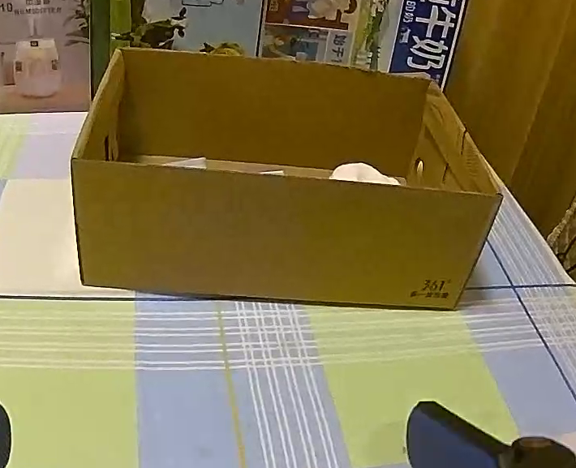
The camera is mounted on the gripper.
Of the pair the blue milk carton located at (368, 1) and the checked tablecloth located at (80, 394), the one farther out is the blue milk carton.
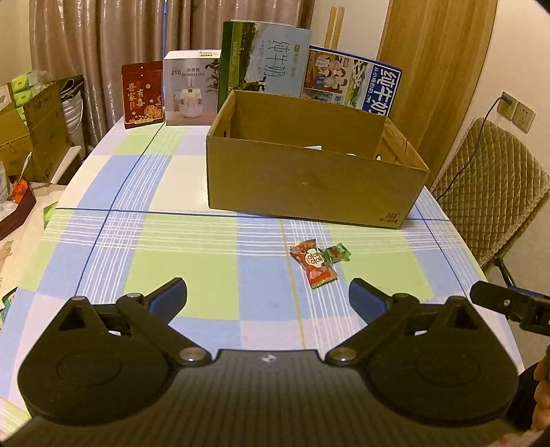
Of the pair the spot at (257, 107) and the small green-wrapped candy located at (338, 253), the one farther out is the spot at (257, 107).
